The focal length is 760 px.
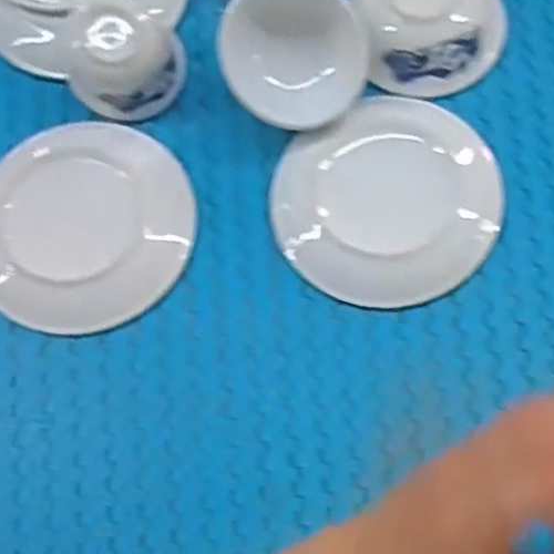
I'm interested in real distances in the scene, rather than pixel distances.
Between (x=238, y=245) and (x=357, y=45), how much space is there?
0.155m

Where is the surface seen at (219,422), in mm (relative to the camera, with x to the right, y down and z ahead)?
(-36, 95, 502)

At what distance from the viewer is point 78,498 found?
0.506 metres

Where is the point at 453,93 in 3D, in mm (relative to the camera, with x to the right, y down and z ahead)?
(127, -130, 552)

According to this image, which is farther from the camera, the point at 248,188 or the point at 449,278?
the point at 248,188

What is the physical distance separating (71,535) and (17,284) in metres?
0.174

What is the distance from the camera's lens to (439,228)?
502 millimetres

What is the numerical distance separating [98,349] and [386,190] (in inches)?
8.59

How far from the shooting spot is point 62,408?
1.743 ft

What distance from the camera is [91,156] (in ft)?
1.839

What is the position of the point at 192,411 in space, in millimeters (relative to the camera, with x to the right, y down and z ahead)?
(-53, 89, 509)

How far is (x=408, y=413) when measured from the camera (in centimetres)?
48.2

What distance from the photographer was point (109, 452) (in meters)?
0.512

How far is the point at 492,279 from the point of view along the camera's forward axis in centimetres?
49.9

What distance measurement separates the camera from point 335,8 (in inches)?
21.05

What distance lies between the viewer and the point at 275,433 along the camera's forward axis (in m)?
0.492

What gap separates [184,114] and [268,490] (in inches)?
10.95

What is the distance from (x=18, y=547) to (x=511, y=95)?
44.7 centimetres

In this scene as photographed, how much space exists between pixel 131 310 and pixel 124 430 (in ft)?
0.263

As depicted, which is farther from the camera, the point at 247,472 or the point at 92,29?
the point at 92,29
